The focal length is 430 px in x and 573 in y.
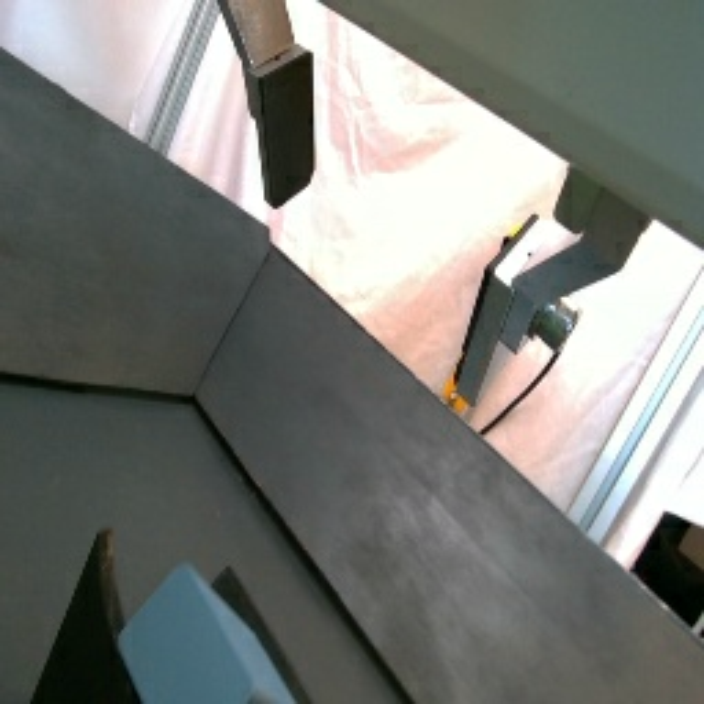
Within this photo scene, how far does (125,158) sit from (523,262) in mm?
451

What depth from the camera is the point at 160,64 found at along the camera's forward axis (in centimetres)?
91.9

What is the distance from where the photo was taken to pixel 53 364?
1.179 ft

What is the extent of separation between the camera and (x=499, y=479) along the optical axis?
0.431 metres

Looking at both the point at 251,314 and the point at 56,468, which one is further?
the point at 251,314

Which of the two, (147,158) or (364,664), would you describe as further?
(147,158)

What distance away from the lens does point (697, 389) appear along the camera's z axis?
0.428 meters

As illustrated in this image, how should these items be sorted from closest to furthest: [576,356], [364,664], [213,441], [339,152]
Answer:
[364,664], [213,441], [576,356], [339,152]

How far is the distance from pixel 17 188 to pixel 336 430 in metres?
0.326

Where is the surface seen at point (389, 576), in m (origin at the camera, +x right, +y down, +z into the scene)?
(0.040, 0.146, 0.379)

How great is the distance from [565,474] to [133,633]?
478mm

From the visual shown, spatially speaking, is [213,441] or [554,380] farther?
[554,380]

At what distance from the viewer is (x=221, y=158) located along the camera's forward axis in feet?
2.867

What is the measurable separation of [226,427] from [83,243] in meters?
0.190

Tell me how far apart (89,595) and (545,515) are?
0.383 meters

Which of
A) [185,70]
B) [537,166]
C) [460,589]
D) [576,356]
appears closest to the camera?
[460,589]

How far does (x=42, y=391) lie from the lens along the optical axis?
0.352m

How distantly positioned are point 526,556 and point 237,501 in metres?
0.269

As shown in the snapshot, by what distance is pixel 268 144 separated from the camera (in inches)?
5.62

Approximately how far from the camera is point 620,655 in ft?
1.142

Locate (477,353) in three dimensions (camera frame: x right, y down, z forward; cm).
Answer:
(3.7, 0.0, 11.9)

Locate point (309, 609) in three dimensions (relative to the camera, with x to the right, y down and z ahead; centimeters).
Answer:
(-2.8, 15.7, 35.4)

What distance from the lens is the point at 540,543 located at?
1.304 ft
